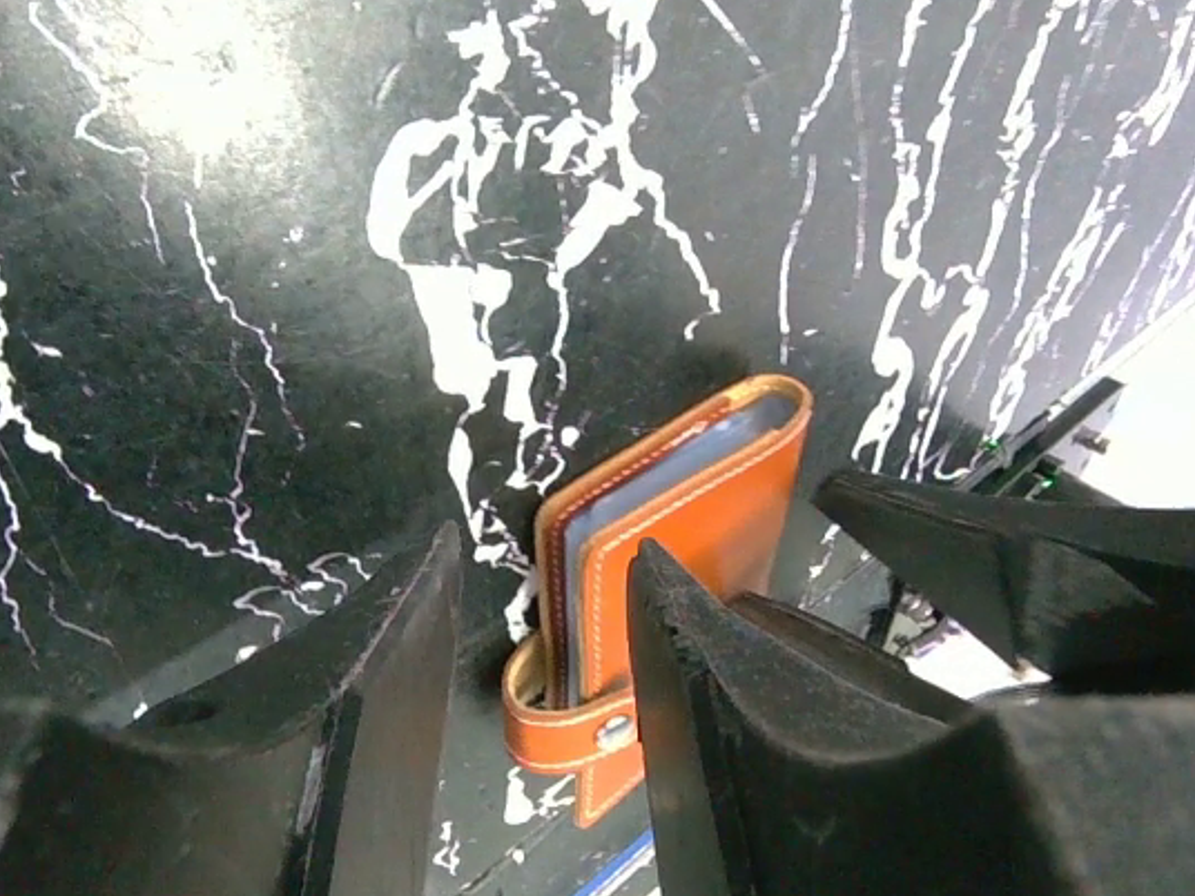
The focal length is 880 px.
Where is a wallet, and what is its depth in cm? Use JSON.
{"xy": [703, 487], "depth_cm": 18.4}
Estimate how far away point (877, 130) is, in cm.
19.3
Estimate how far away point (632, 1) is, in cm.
13.2
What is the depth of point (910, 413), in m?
0.29
